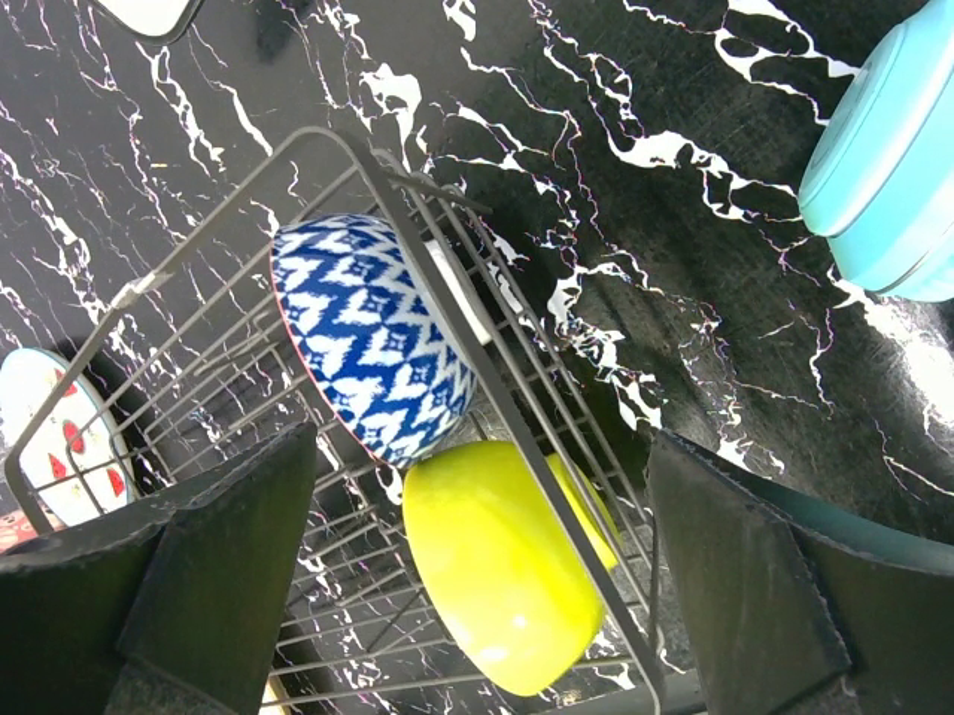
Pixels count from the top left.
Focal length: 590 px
The forward offset of the patterned bowl near x=382, y=364 from the gripper's fingertips along the approach axis is 48 millimeters.
The side of the gripper that the patterned bowl near x=382, y=364 is on is the left.
